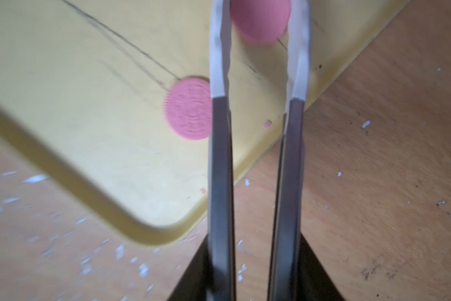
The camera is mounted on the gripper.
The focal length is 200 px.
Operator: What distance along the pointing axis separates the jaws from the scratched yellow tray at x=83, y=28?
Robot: About 3.4 inches
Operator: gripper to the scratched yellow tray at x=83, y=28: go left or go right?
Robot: Left
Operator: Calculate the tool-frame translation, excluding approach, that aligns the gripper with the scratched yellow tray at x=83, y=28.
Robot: Left by 4.5 inches / up by 3.3 inches
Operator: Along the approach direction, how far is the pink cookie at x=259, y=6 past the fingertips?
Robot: About 4.0 inches
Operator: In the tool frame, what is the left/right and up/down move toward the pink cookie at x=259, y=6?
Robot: Right by 0.3 inches / up by 3.8 inches
